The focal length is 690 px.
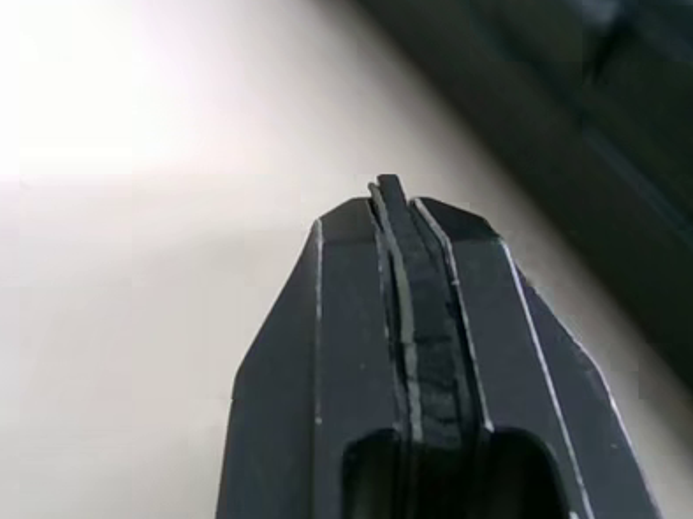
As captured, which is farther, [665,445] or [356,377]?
[665,445]

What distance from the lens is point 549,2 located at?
0.112 metres

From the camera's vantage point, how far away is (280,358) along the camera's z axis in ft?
0.203

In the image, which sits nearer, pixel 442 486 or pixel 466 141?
pixel 442 486

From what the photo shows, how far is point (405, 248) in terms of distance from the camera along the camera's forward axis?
0.233 feet

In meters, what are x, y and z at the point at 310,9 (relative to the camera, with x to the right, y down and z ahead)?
(-0.009, -0.060, 0.167)

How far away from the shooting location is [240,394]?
59 mm

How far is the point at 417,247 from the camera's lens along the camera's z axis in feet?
0.234

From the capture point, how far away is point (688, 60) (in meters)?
0.096

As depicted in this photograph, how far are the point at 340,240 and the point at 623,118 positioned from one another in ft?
0.203

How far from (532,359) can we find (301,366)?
2.0cm

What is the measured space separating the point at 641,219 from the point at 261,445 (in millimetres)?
83

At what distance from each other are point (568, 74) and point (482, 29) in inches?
0.97

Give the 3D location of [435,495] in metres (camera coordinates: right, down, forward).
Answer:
(0.007, 0.020, 0.058)

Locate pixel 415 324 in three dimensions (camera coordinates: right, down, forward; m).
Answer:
(0.006, 0.006, 0.064)

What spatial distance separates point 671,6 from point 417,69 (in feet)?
0.229

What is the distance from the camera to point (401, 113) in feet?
0.487

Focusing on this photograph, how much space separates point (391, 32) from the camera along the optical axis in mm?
164

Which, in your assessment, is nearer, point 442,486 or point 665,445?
point 442,486

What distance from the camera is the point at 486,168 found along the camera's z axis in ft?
0.469
